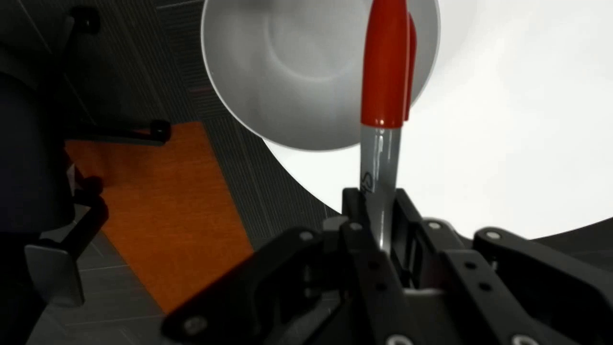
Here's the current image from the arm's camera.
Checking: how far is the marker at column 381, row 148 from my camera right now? The marker at column 381, row 148 sits 14.8 cm from the camera.
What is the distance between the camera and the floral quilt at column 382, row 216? This image doesn't seem to have a floral quilt in it.
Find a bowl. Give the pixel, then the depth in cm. column 297, row 105, 32.4 cm
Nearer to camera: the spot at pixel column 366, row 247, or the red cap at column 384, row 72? The nearer to the camera, of the spot at pixel column 366, row 247 and the red cap at column 384, row 72, is the spot at pixel column 366, row 247.
